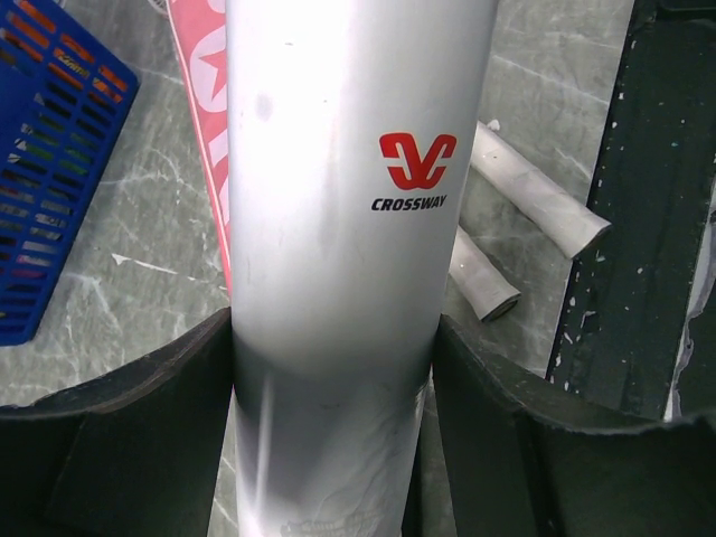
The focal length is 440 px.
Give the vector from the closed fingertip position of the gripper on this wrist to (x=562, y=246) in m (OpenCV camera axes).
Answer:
(0.133, -0.033, 0.120)

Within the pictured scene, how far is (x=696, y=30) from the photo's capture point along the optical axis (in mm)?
277

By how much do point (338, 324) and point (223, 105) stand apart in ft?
1.152

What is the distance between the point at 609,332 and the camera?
0.263m

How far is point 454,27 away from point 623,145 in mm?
251

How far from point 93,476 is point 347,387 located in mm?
61

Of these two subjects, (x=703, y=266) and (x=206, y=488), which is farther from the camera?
(x=703, y=266)

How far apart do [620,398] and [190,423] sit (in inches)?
9.81

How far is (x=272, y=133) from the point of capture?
0.093 meters

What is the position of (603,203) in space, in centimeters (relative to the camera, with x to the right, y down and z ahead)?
(15.9, -4.4, 28.0)

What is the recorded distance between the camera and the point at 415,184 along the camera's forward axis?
0.313 feet

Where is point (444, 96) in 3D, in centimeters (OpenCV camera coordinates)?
(1.8, -3.6, 9.1)

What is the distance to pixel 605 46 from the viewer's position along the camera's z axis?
0.300 metres

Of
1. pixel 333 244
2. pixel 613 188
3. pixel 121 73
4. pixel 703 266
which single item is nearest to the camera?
pixel 333 244

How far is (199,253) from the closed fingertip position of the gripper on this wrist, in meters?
0.299

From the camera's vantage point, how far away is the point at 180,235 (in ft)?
1.393

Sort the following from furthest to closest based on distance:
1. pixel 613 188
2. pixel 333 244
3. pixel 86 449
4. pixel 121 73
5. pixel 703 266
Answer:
pixel 121 73 → pixel 613 188 → pixel 703 266 → pixel 333 244 → pixel 86 449

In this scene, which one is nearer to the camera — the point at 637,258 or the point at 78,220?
the point at 637,258

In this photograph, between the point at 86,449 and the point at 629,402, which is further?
the point at 629,402

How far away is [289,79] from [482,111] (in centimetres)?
27.6

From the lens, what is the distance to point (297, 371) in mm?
110

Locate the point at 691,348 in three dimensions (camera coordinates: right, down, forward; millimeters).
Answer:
(188, 43, 243)

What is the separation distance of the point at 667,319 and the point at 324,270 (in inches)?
9.55

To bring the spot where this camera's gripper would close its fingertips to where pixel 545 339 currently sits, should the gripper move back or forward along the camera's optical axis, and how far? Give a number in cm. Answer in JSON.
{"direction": "forward", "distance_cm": 12.9}

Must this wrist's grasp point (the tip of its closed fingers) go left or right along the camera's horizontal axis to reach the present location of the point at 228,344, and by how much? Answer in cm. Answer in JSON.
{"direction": "left", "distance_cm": 3.1}

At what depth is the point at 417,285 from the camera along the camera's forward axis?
109 mm

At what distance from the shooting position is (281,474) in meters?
0.123
